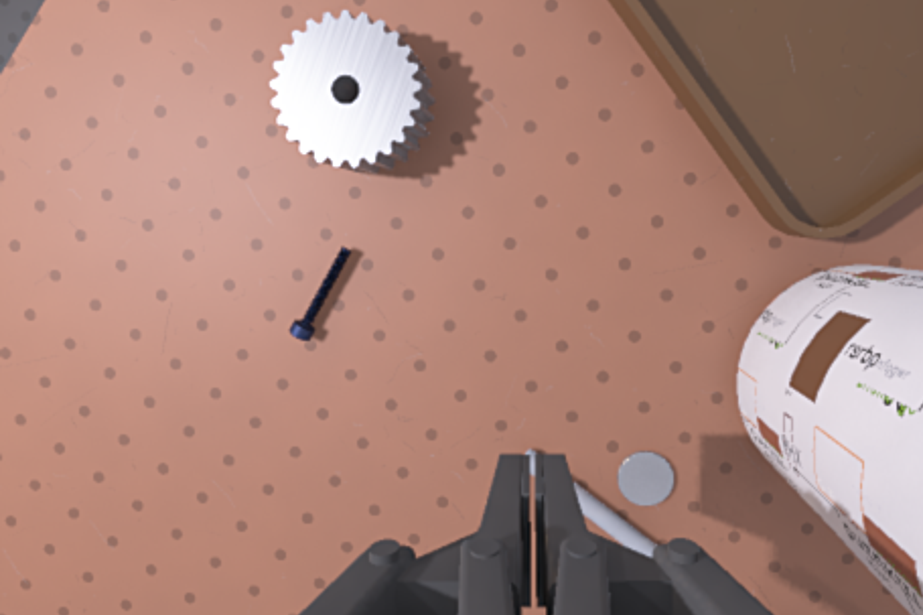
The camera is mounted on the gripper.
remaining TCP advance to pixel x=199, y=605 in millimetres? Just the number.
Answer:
69
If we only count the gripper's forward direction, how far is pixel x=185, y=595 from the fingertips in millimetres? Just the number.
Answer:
70
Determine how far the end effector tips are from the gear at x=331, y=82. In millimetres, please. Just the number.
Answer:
128
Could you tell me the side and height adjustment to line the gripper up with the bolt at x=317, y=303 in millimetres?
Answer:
left 70; up 35
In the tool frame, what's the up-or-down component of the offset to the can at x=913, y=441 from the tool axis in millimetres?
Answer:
up 26
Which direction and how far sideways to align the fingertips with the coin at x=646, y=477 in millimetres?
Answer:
right 38
